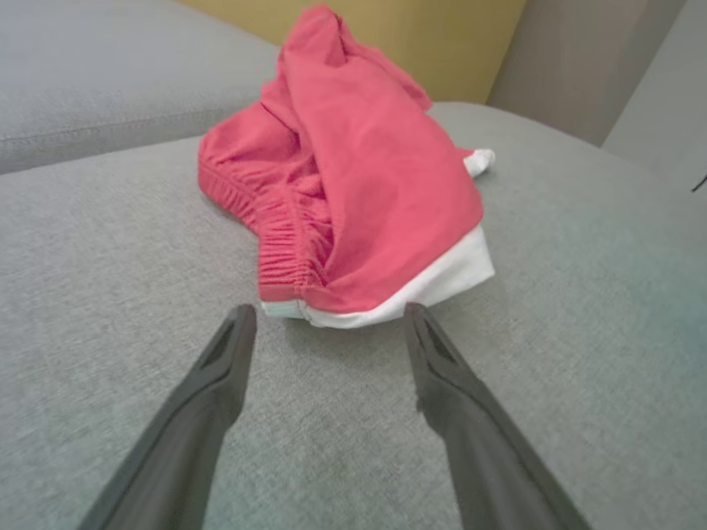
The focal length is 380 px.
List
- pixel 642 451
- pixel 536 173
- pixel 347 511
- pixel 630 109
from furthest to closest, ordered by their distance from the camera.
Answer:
pixel 630 109 → pixel 536 173 → pixel 642 451 → pixel 347 511

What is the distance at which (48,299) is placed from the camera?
0.141 m

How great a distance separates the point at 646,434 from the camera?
0.509ft

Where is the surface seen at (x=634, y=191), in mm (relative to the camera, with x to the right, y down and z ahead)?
(262, -69, 367)

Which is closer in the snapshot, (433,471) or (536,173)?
(433,471)

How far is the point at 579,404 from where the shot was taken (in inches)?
6.17

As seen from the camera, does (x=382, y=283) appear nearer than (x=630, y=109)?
Yes

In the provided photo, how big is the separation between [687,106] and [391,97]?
3.103ft

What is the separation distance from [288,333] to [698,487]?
17.2cm

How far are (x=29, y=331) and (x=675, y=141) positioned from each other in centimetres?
111.7

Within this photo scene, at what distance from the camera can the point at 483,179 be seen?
1.008 ft

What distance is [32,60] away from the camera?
411 mm

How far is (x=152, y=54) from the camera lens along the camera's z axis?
485 millimetres

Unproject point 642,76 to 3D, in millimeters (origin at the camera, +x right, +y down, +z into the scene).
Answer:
(617, -403, 841)

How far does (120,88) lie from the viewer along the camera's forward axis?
0.413m

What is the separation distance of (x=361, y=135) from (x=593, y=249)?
0.592ft

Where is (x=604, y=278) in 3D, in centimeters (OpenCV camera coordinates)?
(14.9, 0.8, 23.2)

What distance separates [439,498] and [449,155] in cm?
13.6

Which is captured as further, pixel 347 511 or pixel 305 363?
pixel 305 363

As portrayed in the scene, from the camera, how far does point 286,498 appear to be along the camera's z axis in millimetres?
106

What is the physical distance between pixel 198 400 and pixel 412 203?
11.9 cm

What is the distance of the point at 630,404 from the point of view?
6.47 inches

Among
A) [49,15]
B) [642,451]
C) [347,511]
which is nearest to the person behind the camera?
[347,511]
